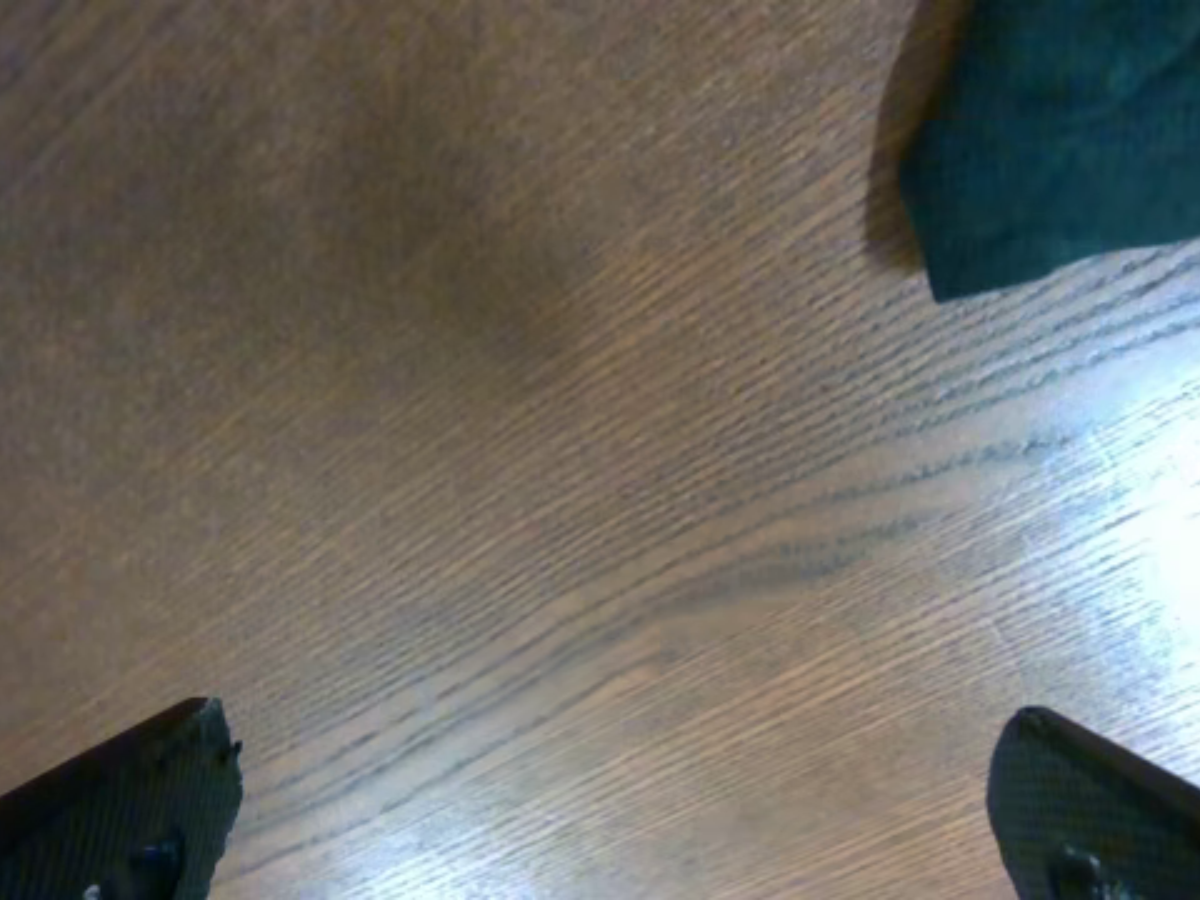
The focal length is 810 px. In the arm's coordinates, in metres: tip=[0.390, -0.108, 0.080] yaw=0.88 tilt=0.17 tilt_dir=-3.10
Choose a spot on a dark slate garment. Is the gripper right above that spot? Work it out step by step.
Dark slate garment: pixel (1146, 121)
Spot straight below the gripper: (659, 487)
Offset right in the picture ≈ 0.084 m
Offset up in the picture ≈ 0.074 m
Picture right, in the arm's axes = (cos(yaw), sin(yaw)) = (cos(0.88), sin(0.88)) = (0.637, 0.771)
Picture up, in the arm's axes = (-sin(yaw), cos(yaw)) = (-0.771, 0.637)
Move = offset right * picture right + offset up * picture up = 0.084 * (0.637, 0.771) + 0.074 * (-0.771, 0.637) = (-0.004, 0.112) m
Target = tip + move = (0.390, -0.108) + (-0.004, 0.112) = (0.386, 0.004) m
Distance to move = sqrt((-0.004)^2 + 0.112^2) = 0.112 m
Lined up (within 0.02 m)? 0.112 >= 0.02, so no
